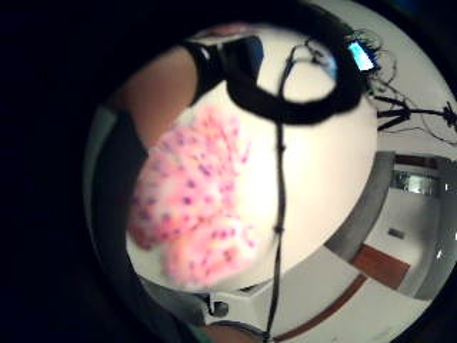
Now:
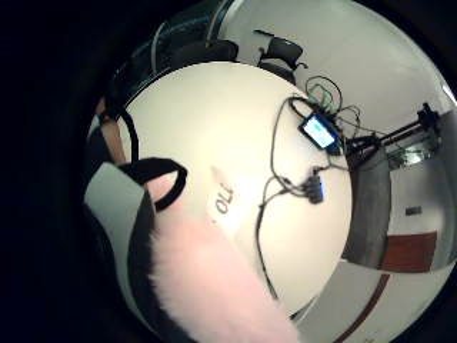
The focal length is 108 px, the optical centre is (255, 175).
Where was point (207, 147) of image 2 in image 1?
out of view
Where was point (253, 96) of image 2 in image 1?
out of view
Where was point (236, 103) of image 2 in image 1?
out of view
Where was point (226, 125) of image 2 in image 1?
out of view
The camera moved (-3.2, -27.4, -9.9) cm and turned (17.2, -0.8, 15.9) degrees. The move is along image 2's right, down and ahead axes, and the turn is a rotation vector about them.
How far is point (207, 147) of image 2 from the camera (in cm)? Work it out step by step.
Same point in image 1: out of view, so can't triangulate
Depth by eye ≈ 27.4 cm
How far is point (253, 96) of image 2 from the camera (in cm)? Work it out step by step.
Same point in image 1: out of view, so can't triangulate
Depth by eye ≈ 35.6 cm
